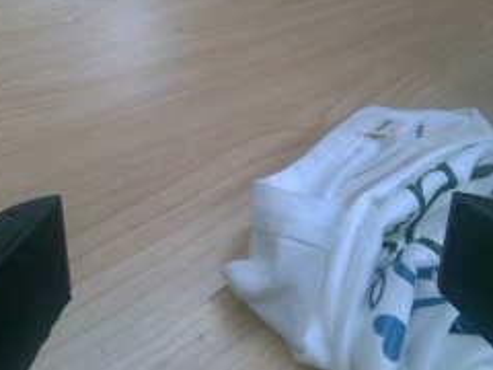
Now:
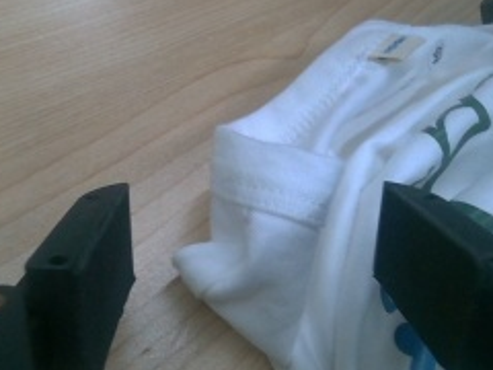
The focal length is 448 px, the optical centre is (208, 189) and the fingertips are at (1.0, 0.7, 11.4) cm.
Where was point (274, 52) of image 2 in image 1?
[298, 125]
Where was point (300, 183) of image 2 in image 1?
[313, 220]
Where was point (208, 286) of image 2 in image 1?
[246, 289]
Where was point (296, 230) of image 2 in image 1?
[308, 250]
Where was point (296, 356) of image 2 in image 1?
[308, 342]
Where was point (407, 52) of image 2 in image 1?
[392, 131]
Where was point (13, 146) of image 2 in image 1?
[108, 190]
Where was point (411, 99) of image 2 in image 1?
[404, 162]
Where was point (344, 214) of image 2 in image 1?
[345, 244]
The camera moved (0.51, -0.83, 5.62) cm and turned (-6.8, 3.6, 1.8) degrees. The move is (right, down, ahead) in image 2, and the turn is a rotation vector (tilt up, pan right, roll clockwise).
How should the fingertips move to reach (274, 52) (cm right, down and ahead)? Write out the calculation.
Match in image 1: (298, 125)
Lens distortion: small
With the camera's turn undone = (298, 125) rotated by (6.8, -3.6, -1.8) degrees = (268, 68)
Shift in y = 68 - 52 = 16 px
Pixels from centre = 68 - 189 = -121 px
Depth = (focal length × move down - pixels from centre × move ahead) / shift = (448 × (-0.83) - (-121) × 5.62) / 16 = (-371.84 - (-680.02)) / 16 = 308.18 / 16 = 19.3 cm
Right of the camera = (x - centre x) × depth / focal length = (274 - 208) × 19.3 / 448 = 2.8 cm
Down from the camera = (y - centre y) × depth / focal length = (52 - 189) × 19.3 / 448 = -5.9 cm
From the fingertips = (right, down, depth) - fingertips = (2.8, -5.9, 19.3) - (1.0, 0.7, 11.4) = (1.8, -6.6, 7.9) cm
If I closed now, would that point be between the fingertips? no
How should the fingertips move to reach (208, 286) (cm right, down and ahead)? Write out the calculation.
Match in image 1: (246, 289)
Lens distortion: small
With the camera's turn undone = (246, 289) rotated by (6.8, -3.6, -1.8) degrees = (220, 233)
Shift in y = 233 - 286 = -53 px
Pixels from centre = 233 - 189 = 44 px
Depth = (focal length × move down - pixels from centre × move ahead) / shift = (448 × (-0.83) - 44 × 5.62) / (-53) = (-371.84 - 247.28) / (-53) = -619.12 / (-53) = 11.7 cm
Right of the camera = (x - centre x) × depth / focal length = (208 - 208) × 11.7 / 448 = 0.0 cm
Down from the camera = (y - centre y) × depth / focal length = (286 - 189) × 11.7 / 448 = 2.5 cm
From the fingertips = (right, down, depth) - fingertips = (0.0, 2.5, 11.7) - (1.0, 0.7, 11.4) = (-1.0, 1.8, 0.3) cm
If I closed now, would that point be between the fingertips? no
